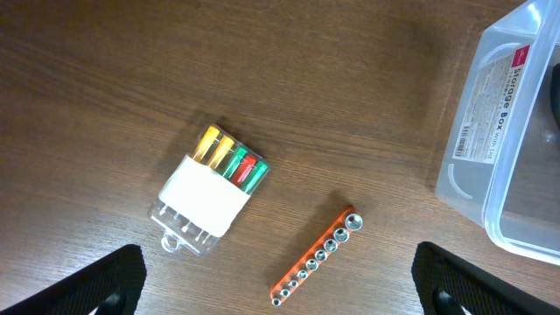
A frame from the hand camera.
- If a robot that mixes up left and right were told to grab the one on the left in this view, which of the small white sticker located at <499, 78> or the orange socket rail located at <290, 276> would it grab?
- the small white sticker
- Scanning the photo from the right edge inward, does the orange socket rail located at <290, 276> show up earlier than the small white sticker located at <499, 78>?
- no
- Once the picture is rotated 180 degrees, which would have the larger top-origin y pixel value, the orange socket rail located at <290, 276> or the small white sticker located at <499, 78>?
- the small white sticker
